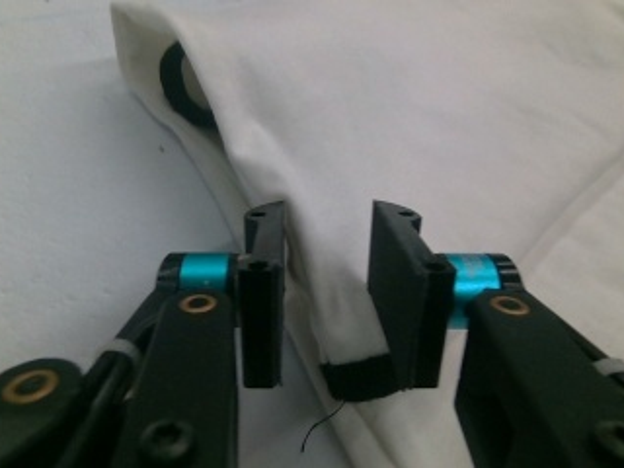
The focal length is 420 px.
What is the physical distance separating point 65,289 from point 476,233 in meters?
0.13

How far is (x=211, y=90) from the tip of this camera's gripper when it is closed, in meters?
0.06

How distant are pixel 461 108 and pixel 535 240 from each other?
0.07 meters

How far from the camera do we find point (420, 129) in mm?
179

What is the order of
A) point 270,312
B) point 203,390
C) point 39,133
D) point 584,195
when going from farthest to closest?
point 584,195
point 39,133
point 270,312
point 203,390

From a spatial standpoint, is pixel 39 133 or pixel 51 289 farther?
pixel 39 133

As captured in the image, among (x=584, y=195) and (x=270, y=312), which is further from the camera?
(x=584, y=195)

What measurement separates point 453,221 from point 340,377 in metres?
0.08

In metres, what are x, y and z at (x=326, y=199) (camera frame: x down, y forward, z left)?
(-0.011, 0.133, -0.004)

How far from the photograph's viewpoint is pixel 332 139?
0.509 ft

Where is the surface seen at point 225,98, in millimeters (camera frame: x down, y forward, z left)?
(-43, 132, 28)

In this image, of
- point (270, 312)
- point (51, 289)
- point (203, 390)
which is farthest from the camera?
point (51, 289)

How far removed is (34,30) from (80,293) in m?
0.11

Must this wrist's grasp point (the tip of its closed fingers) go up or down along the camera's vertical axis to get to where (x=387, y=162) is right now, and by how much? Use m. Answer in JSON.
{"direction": "up", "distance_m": 0.034}

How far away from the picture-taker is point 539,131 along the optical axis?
20.6cm

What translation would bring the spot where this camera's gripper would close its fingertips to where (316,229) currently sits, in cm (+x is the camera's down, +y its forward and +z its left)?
(-0.9, 0.6, 0.3)

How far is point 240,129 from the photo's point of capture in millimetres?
130

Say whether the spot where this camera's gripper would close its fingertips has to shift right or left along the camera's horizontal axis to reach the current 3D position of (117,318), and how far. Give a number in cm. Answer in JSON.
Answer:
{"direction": "left", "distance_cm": 5.3}

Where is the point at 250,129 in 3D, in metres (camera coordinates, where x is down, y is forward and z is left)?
(-0.033, 0.133, 0.020)

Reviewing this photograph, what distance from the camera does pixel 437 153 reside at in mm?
175

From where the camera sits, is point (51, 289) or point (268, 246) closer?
point (268, 246)

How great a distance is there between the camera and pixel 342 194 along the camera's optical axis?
0.14m

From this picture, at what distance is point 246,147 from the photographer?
0.12 meters

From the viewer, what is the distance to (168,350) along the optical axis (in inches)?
2.36

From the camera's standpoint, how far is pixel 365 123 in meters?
0.17

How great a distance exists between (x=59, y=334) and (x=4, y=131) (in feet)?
0.23

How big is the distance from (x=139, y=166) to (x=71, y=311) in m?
0.05
